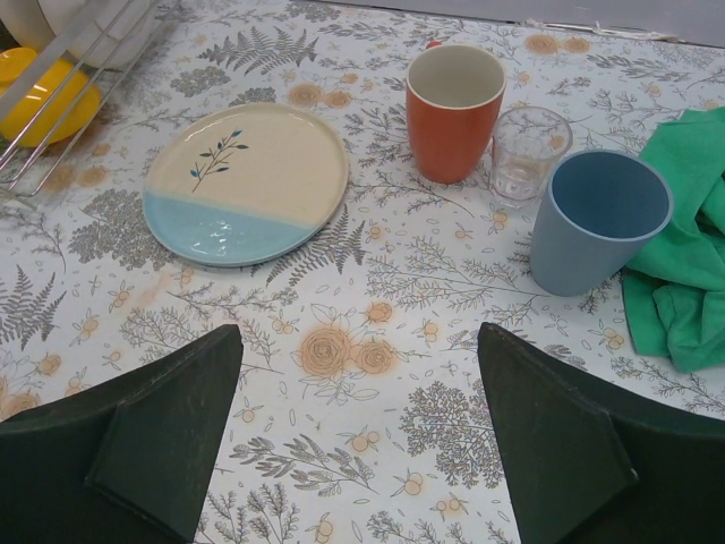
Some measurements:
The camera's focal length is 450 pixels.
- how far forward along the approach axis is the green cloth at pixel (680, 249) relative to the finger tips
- ~15 centimetres
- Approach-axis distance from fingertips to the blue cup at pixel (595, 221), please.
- ~18 centimetres
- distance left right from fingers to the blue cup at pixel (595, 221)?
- 19 centimetres to the right
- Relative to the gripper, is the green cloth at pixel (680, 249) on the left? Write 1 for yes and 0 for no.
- 0
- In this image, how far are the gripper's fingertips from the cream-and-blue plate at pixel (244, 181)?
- ~35 centimetres
